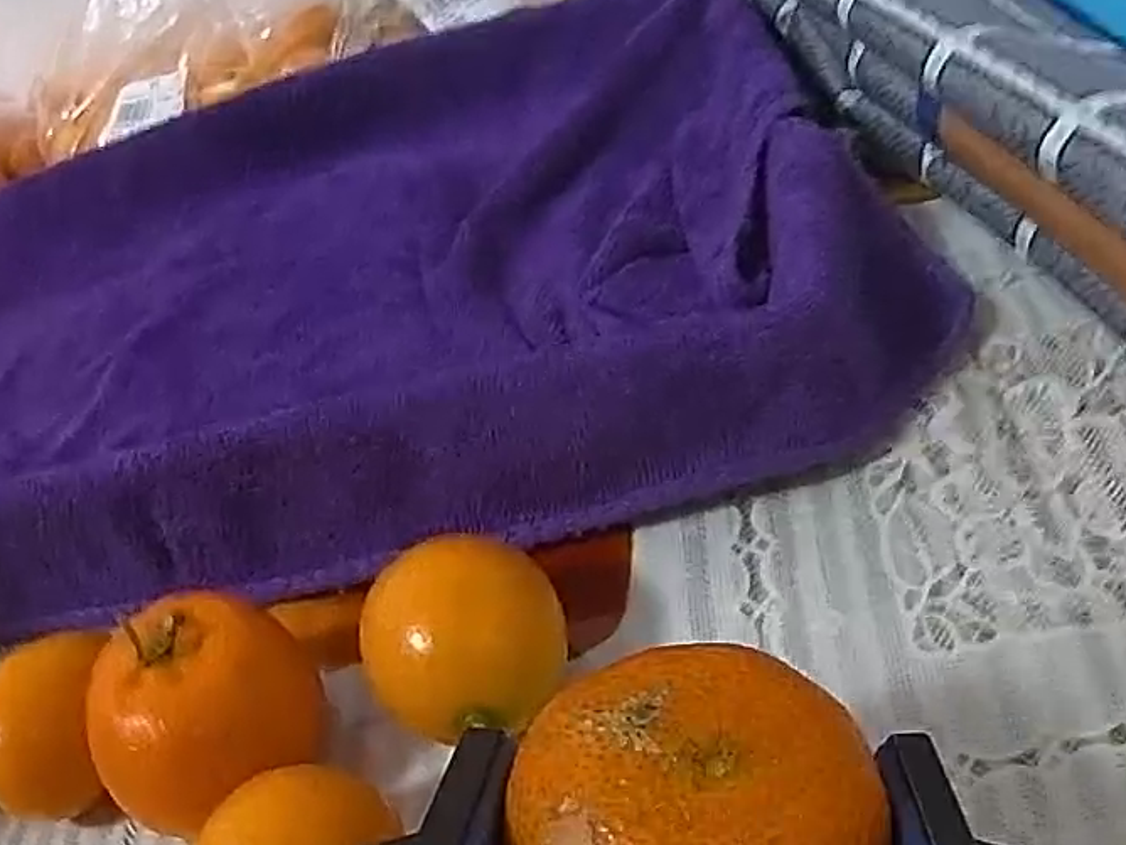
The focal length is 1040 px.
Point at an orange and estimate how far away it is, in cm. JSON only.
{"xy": [698, 820], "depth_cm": 9.4}
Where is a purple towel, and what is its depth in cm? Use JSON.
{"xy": [558, 272], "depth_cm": 25.5}
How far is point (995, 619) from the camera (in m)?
0.17
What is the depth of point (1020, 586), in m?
0.17
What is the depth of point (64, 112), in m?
0.41
